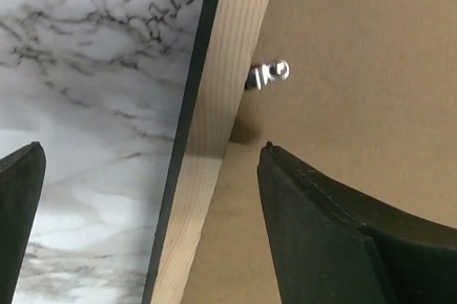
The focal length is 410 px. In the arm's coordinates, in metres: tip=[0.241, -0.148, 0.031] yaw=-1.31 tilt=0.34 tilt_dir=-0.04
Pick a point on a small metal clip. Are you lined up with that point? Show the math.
Small metal clip: pixel (265, 73)
Spot straight below the gripper: (150, 126)
Gap right in the image ≈ 0.044 m
Gap up in the image ≈ 0.024 m
Image right, in the arm's axes = (cos(yaw), sin(yaw)) = (cos(-1.31), sin(-1.31)) = (0.258, -0.966)
Image up, in the arm's axes = (-sin(yaw), cos(yaw)) = (0.966, 0.258)
Move = gap right * image right + gap up * image up = 0.044 * (0.258, -0.966) + 0.024 * (0.966, 0.258) = (0.035, -0.036) m
New position = tip + move = (0.241, -0.148) + (0.035, -0.036) = (0.276, -0.184) m
Length of the move = sqrt(0.035^2 + (-0.036)^2) = 0.050 m
Lined up (within 0.02 m)? 0.050 >= 0.02, so no
